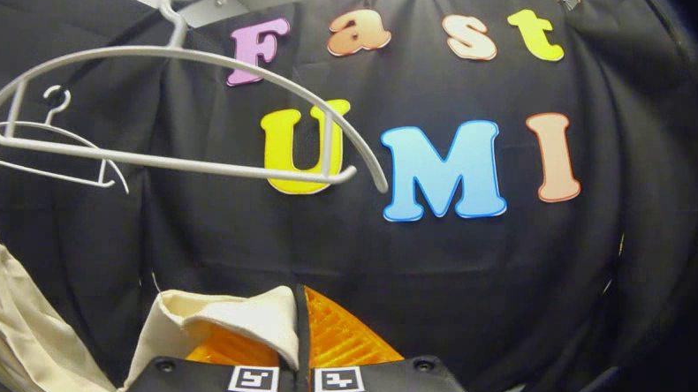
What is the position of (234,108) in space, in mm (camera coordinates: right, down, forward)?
(-405, -358, 908)

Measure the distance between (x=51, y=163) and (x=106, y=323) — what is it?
70.3 centimetres

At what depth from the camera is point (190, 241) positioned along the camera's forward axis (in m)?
0.87

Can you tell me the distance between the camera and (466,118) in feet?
2.47

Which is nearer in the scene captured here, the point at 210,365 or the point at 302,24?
the point at 210,365

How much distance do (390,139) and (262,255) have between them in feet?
1.79

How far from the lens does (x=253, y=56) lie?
35.80 inches

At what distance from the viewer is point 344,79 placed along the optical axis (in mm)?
839

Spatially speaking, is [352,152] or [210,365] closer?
[210,365]

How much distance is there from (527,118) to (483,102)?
0.15 meters

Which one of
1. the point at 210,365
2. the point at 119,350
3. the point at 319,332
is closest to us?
the point at 210,365

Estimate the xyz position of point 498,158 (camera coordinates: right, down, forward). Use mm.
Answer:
(435, -107, 725)

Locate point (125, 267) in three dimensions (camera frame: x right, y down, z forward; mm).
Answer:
(-831, 347, 808)

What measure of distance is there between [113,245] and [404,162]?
1.06 m

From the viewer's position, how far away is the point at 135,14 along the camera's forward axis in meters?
0.73

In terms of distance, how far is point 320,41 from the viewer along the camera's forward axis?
864 millimetres

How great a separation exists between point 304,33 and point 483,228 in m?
0.96

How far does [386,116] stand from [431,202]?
312mm

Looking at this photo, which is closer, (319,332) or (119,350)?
(319,332)

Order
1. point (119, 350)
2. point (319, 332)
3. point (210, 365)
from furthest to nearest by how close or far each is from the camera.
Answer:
point (119, 350) > point (319, 332) > point (210, 365)

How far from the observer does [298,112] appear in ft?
2.81

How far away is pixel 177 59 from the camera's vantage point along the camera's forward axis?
94.9cm

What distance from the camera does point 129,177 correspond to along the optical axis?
0.86 metres
